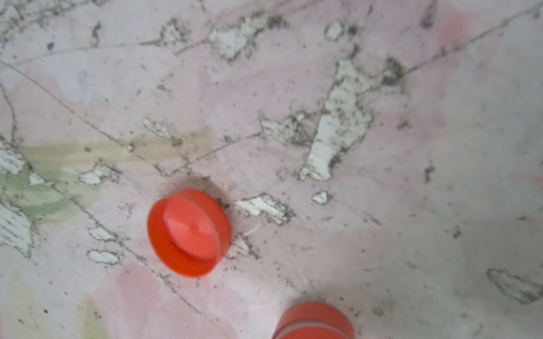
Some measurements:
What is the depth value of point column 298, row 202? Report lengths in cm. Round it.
10 cm.
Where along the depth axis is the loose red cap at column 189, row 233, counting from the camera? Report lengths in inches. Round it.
5 in.
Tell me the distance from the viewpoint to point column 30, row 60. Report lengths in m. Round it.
0.13 m.
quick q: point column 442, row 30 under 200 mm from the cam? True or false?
True.
